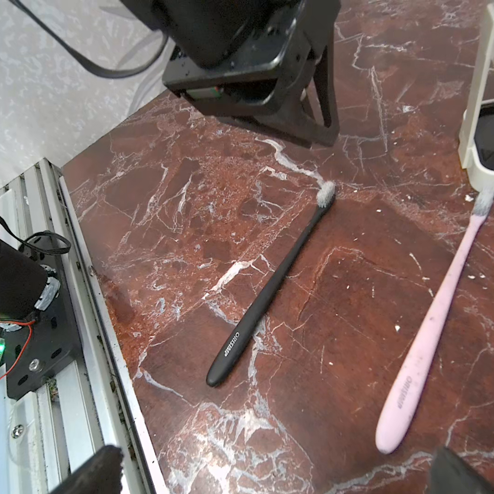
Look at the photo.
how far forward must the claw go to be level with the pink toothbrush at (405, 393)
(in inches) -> 2.8 inches along the approach axis.
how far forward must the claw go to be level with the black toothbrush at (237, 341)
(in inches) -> 5.0 inches along the approach axis.
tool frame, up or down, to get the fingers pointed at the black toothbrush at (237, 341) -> It's down.
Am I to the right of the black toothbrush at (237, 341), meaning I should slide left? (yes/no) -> yes
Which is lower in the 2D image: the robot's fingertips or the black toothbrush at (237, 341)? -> The robot's fingertips are lower in the 2D image.
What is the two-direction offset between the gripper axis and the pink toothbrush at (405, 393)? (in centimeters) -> Move 7.5 centimeters to the right and 4.6 centimeters down.
